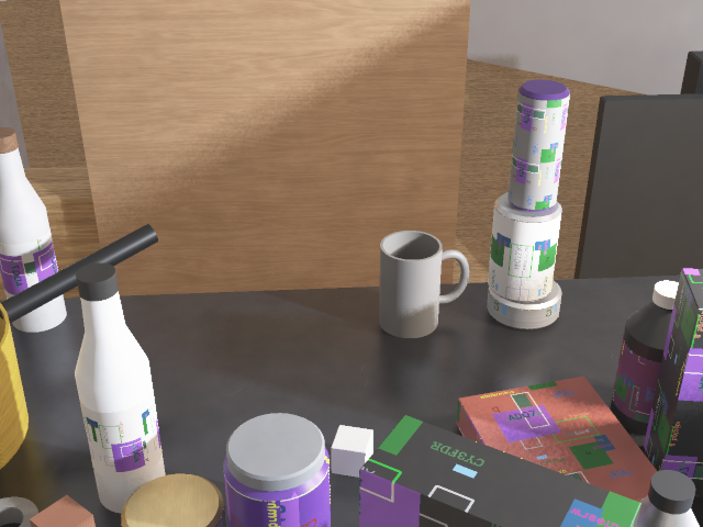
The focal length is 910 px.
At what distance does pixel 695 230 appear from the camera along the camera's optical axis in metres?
2.009

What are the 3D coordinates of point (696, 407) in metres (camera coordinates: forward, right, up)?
(0.770, 0.294, -0.123)

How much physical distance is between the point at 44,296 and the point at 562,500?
57.6cm

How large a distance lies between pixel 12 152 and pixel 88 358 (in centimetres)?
32.4

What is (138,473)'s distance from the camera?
793 mm

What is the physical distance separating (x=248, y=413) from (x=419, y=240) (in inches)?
10.99

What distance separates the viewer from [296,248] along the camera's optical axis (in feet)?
6.863

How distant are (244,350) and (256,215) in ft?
3.441

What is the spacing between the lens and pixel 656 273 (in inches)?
81.22

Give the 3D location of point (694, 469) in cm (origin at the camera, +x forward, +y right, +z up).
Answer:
(80.5, 30.5, -18.3)

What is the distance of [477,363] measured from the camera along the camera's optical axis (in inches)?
39.16

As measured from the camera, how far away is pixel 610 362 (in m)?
0.995

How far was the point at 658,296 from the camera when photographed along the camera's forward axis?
842 millimetres

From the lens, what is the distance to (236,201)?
2.021m

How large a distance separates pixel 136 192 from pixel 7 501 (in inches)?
49.57

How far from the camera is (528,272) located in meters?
1.010

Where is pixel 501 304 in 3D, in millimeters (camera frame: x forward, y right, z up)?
(1043, 172, -47)
